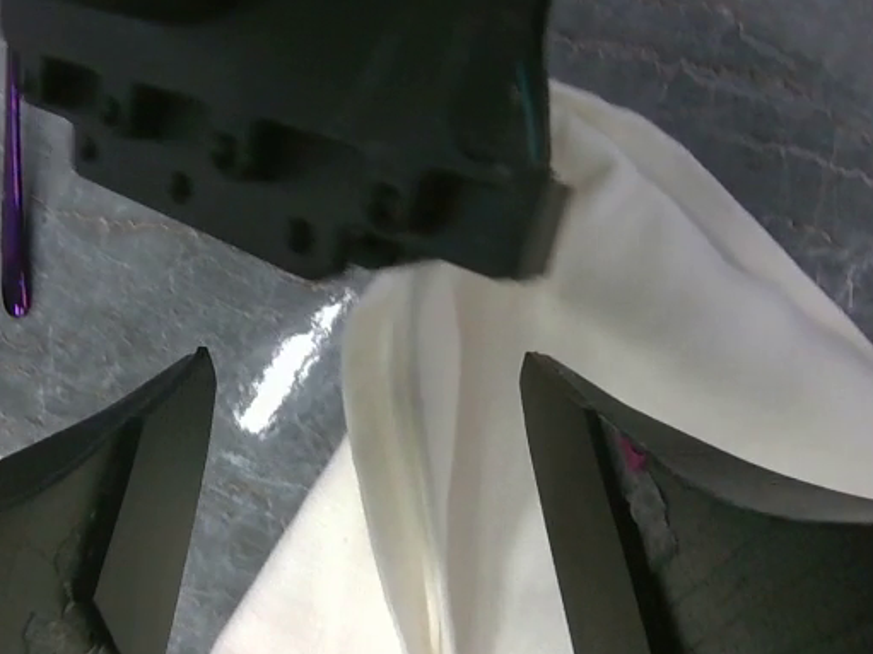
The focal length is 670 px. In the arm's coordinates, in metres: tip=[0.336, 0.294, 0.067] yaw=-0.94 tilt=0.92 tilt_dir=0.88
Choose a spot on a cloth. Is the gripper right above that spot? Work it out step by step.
Cloth: pixel (407, 579)
Spot straight below the gripper: (415, 356)
Gap right in the picture ~ -0.002 m
Gap up in the picture ~ -0.064 m
Picture right, in the arm's axes = (cos(yaw), sin(yaw)) = (cos(-0.94), sin(-0.94)) = (0.590, -0.808)
Picture up, in the arm's axes = (-sin(yaw), cos(yaw)) = (0.808, 0.590)
Move = gap right * picture right + gap up * picture up = -0.002 * (0.590, -0.808) + (-0.064) * (0.808, 0.590) = (-0.053, -0.036) m
Target = tip + move = (0.336, 0.294) + (-0.053, -0.036) = (0.283, 0.258) m
Length of the move = sqrt((-0.053)**2 + (-0.036)**2) = 0.064 m
Lined up (within 0.02 m)? 0.064 >= 0.02, so no
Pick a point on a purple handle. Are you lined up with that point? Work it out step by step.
Purple handle: pixel (16, 255)
Spot straight below the gripper: (415, 356)
Gap right in the picture ~ -0.152 m
Gap up in the picture ~ 0.033 m
Picture right, in the arm's axes = (cos(yaw), sin(yaw)) = (cos(-0.94), sin(-0.94)) = (0.590, -0.808)
Picture up, in the arm's axes = (-sin(yaw), cos(yaw)) = (0.808, 0.590)
Move = gap right * picture right + gap up * picture up = -0.152 * (0.590, -0.808) + 0.033 * (0.808, 0.590) = (-0.063, 0.142) m
Target = tip + move = (0.336, 0.294) + (-0.063, 0.142) = (0.273, 0.436) m
Length of the move = sqrt((-0.063)**2 + 0.142**2) = 0.155 m
Lined up (within 0.02 m)? 0.155 >= 0.02, so no
